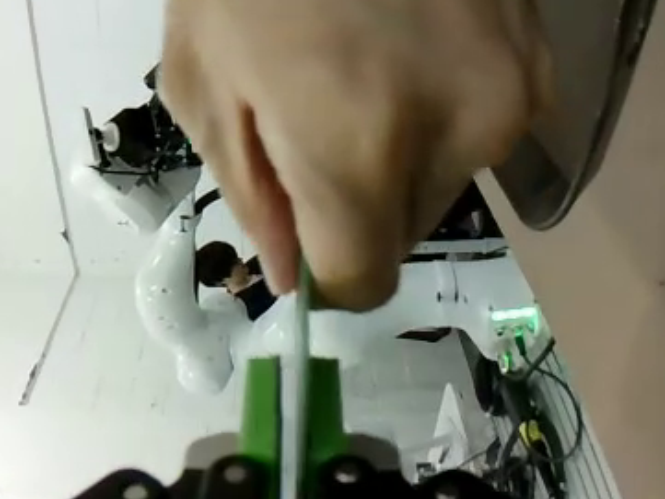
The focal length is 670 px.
Determine whether the point at (111, 336) is positioned farther from the camera than the point at (11, 468). -> yes
Compute the depth of the point at (153, 32) in camera coordinates. A rough figure will do. -> Roughly 299cm from the viewpoint.
Which of these two is further from the camera: the point at (24, 231), the point at (621, 229)? -> The point at (24, 231) is deeper.
